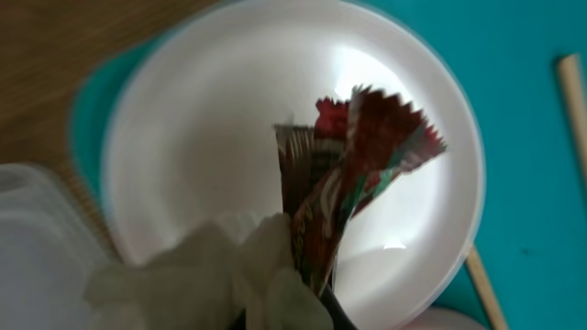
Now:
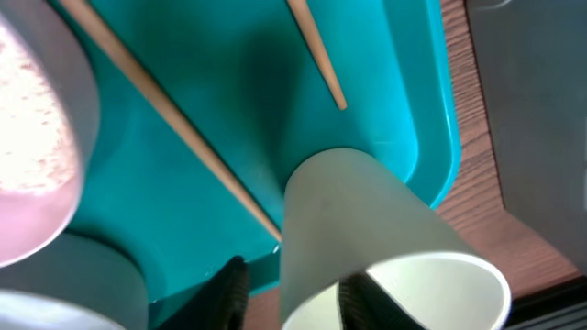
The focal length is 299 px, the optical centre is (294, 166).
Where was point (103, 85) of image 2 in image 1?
out of view
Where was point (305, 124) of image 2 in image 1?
out of view
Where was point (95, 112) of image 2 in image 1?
out of view
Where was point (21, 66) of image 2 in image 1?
out of view
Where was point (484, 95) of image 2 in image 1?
out of view
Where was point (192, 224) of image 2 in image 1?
out of view
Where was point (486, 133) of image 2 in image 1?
out of view
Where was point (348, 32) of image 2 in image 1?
out of view
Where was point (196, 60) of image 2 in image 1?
out of view
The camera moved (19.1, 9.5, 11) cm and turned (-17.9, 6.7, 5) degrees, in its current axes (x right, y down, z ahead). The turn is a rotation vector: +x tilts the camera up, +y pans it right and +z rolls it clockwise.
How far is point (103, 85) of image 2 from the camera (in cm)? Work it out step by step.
In image 1: out of view, so can't triangulate
Depth by eye ≈ 12.4 cm
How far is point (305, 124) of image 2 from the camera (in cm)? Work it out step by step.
In image 1: out of view, so can't triangulate
Depth by eye ≈ 14.5 cm
